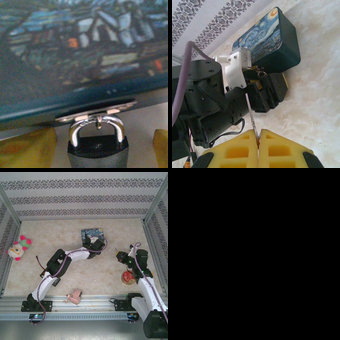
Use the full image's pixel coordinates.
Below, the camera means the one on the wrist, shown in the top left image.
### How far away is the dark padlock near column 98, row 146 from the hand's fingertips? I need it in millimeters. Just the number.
20

